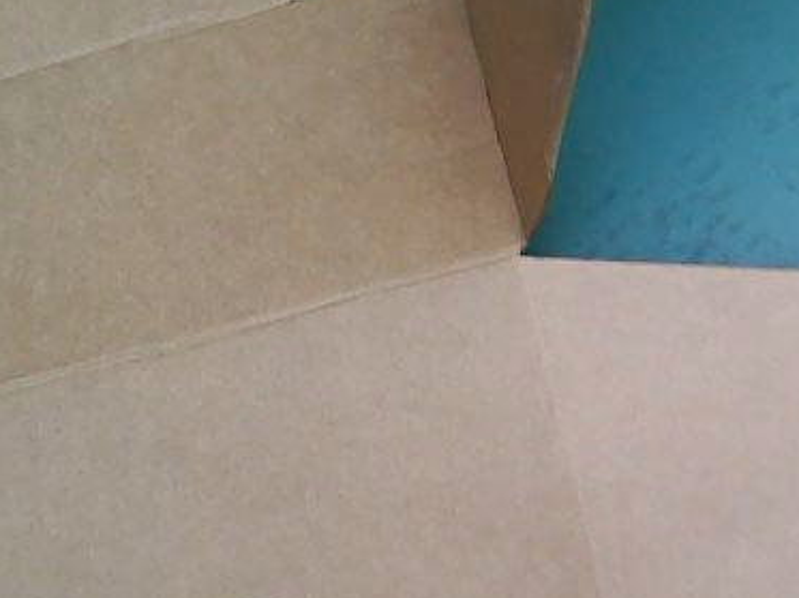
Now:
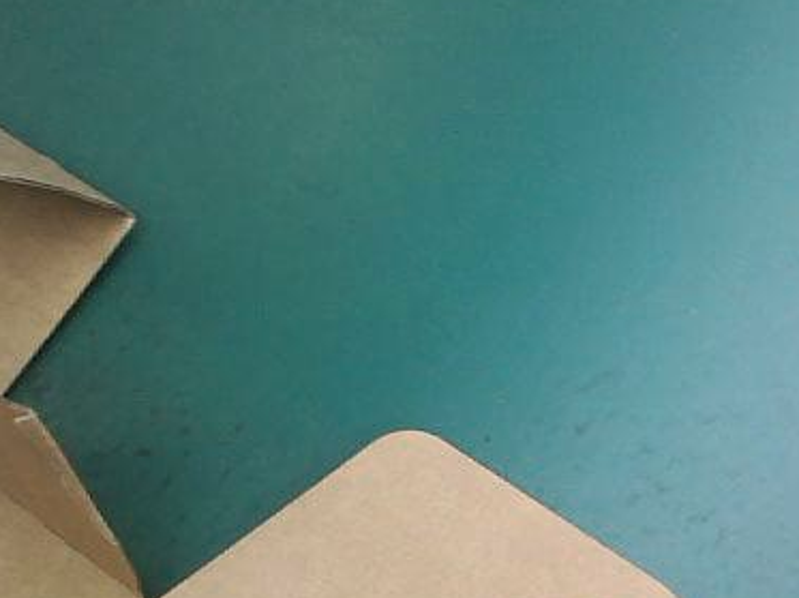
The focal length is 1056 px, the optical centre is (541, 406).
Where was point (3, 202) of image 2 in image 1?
out of view
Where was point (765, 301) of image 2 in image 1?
out of view
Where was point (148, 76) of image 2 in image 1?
out of view
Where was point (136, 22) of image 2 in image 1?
out of view
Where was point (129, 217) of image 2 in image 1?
out of view
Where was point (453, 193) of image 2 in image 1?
out of view
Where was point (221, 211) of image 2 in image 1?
out of view
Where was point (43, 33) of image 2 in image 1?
out of view
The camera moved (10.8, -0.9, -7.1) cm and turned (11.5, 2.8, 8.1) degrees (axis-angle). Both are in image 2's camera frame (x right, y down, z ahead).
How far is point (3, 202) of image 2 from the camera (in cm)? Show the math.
Match in image 1: out of view, so can't triangulate
Estimated depth ≈ 40.4 cm
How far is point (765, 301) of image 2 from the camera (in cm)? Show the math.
Match in image 1: out of view, so can't triangulate
Estimated depth ≈ 37.3 cm
